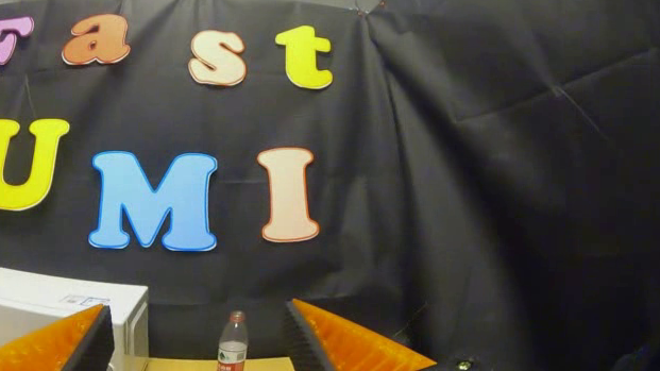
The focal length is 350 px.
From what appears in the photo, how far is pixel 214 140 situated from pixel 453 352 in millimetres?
949

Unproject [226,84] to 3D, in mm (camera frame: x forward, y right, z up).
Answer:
(951, -295, 345)

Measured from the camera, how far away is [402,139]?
3.448 feet

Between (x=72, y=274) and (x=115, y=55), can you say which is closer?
(x=72, y=274)

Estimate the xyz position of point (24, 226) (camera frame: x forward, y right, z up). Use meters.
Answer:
(0.634, -0.785, -0.148)

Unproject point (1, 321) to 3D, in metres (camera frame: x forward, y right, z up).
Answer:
(0.333, -0.510, -0.290)

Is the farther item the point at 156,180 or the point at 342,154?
the point at 342,154

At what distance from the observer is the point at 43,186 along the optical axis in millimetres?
673

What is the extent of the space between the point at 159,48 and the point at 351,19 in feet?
2.429

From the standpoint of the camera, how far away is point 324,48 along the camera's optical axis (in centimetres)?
111.1

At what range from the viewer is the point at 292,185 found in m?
0.964

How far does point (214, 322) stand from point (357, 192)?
0.577 metres

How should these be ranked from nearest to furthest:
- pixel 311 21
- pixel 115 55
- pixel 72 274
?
pixel 72 274 → pixel 115 55 → pixel 311 21

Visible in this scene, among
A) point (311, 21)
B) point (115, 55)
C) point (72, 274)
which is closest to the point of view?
point (72, 274)

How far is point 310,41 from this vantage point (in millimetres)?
1102

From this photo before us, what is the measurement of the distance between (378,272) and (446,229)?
0.245 metres

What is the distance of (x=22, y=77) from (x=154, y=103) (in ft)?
1.537

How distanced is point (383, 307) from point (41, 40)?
145.8 centimetres

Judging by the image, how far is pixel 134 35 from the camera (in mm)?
861

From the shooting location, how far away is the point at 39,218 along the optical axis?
657 mm

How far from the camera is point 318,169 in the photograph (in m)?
1.003

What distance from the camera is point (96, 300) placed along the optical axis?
518mm
